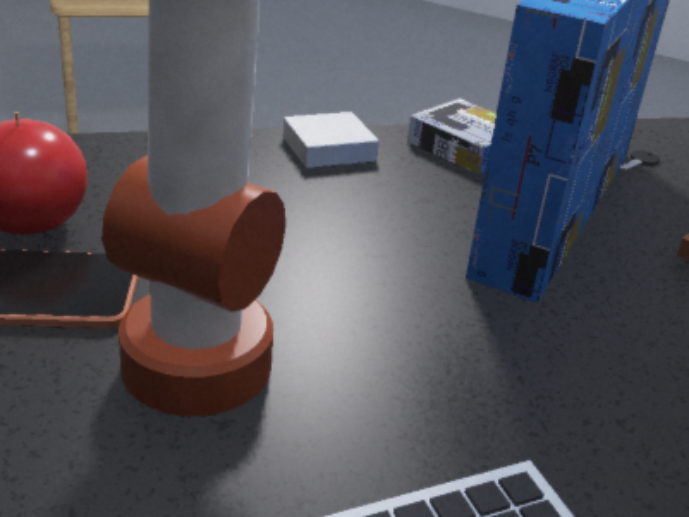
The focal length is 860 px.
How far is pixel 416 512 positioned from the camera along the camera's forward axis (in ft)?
1.308

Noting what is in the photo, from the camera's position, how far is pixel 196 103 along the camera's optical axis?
0.388 m

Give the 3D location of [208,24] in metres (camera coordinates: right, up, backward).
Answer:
(-0.059, 0.101, -0.371)

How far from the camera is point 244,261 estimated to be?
42.9cm

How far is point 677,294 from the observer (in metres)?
0.607

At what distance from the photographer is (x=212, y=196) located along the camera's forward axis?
41.2cm

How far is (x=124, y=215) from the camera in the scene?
1.392 ft

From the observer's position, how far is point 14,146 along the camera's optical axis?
55.8 cm

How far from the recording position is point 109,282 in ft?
1.796

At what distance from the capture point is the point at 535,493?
414mm

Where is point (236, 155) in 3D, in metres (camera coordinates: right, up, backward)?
(-0.052, 0.049, -0.410)

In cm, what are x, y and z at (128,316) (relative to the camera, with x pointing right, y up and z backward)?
(-11.9, -3.2, -47.5)
